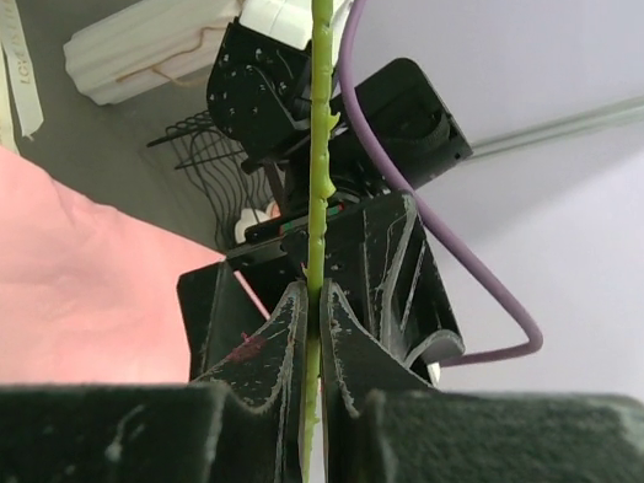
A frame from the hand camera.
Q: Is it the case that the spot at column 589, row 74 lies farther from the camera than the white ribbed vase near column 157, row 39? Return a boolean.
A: true
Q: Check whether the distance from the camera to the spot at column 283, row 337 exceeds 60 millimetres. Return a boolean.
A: true
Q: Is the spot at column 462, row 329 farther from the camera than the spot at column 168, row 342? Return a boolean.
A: true
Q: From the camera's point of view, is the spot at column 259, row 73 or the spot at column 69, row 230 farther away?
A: the spot at column 69, row 230
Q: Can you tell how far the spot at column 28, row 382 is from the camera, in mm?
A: 400 millimetres
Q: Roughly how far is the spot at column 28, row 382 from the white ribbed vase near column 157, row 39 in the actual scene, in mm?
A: 332 millimetres
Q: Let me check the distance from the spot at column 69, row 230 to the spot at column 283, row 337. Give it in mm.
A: 409 millimetres
